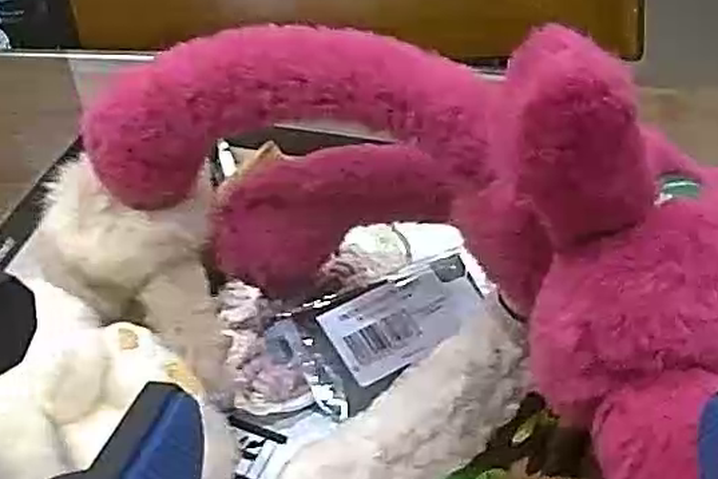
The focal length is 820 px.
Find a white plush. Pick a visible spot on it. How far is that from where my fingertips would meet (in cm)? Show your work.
Where the fingertips would meet: at (452, 393), depth ≈ 12.9 cm
White plush: at (435, 418), depth ≈ 22.0 cm
Ahead = object depth - fingertip depth = 22.0 - 12.9 = 9.1 cm
Right of the fingertips ≈ -0.4 cm
Down from the fingertips ≈ 3.3 cm
Straight-line distance = √(ahead² + right² + down²) = √(9.1² + (-0.4)² + 3.3²) = 9.7 cm
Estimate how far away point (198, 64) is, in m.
0.231
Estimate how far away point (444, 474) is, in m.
0.221
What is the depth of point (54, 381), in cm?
19.4
